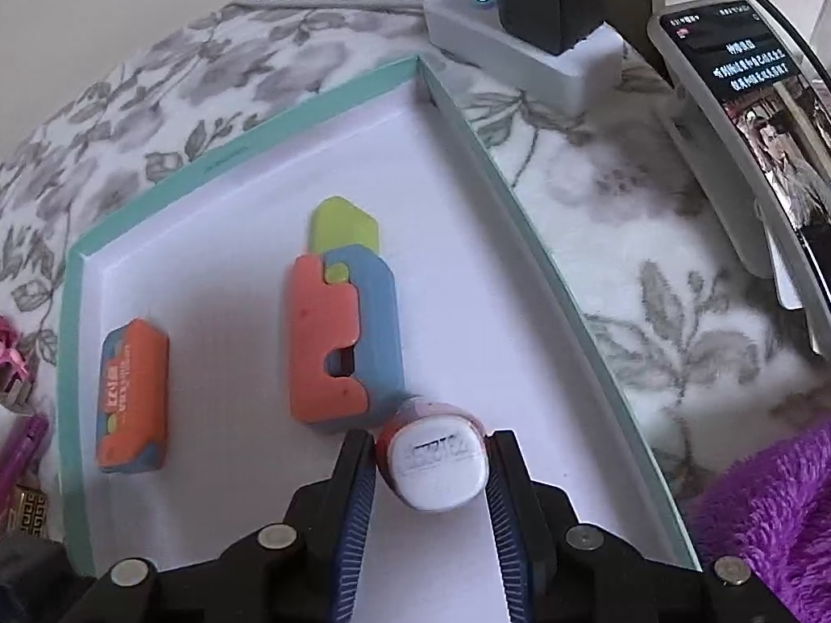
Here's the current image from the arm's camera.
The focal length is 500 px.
Operator: Is the width of the white cap at pixel x=439, y=452 over 1 cm?
Robot: yes
Operator: Which way does the orange-and-blue toy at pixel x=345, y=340 have to go in the picture to reach the white cap at pixel x=439, y=452? Up or down?
Robot: down
Operator: Which way, closer to the camera or farther from it, must the white cap at pixel x=439, y=452 be carried to arrive at the orange-and-blue toy?
Robot: farther
